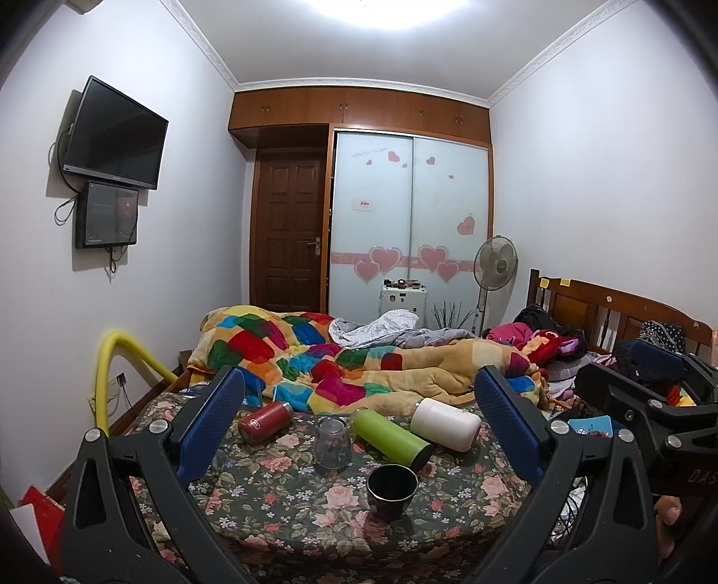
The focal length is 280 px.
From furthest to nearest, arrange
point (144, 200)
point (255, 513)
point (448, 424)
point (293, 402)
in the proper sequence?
point (144, 200), point (293, 402), point (448, 424), point (255, 513)

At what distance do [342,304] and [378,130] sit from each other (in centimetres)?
159.1

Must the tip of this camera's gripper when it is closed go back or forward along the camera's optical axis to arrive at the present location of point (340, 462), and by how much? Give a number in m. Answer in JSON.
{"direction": "forward", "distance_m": 0.300}

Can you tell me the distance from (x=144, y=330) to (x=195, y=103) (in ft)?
5.308

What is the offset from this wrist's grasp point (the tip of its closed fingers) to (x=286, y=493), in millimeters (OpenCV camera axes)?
(-122, 306, 225)

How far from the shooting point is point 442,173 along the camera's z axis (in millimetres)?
2256

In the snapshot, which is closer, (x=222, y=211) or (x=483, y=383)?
(x=483, y=383)

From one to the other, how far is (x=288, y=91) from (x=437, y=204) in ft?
5.778

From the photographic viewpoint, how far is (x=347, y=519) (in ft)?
1.029

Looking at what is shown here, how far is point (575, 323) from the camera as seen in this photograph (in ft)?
3.830

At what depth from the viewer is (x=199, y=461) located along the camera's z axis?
2.69 inches

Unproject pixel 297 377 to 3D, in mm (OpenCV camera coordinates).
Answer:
(-226, 322, 961)

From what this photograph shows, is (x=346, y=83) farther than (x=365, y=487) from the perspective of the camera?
Yes

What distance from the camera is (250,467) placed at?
1.319ft

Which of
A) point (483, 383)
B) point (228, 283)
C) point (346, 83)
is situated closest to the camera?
point (483, 383)

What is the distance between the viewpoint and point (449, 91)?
80.22 inches

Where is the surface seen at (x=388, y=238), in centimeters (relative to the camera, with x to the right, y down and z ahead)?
(25.5, -44.0, 235.7)

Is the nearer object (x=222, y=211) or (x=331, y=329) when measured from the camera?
(x=331, y=329)

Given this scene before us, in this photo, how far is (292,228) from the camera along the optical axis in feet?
9.429

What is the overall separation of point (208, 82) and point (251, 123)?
636mm

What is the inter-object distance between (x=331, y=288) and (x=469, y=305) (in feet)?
4.194

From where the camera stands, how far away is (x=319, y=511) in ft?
1.073

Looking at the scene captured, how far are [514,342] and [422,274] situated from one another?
3.885ft

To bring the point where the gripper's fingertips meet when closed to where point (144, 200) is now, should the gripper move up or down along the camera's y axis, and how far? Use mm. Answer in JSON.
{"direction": "up", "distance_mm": 542}

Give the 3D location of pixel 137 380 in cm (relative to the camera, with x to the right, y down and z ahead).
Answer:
(-126.1, 51.8, 113.1)

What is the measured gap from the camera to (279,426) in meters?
0.506

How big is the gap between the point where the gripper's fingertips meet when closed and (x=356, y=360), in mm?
935
